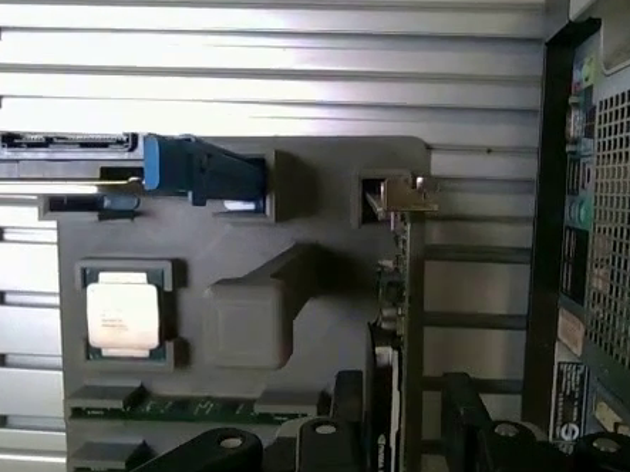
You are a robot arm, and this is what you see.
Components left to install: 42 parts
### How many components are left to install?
42 parts

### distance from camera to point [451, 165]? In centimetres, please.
31.9

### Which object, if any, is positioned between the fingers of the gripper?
An upright expansion card

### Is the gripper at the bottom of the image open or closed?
Open

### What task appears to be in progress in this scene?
The robot appears to be handling computer components for assembly or disassembly.

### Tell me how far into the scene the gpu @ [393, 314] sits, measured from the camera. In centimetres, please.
25.5

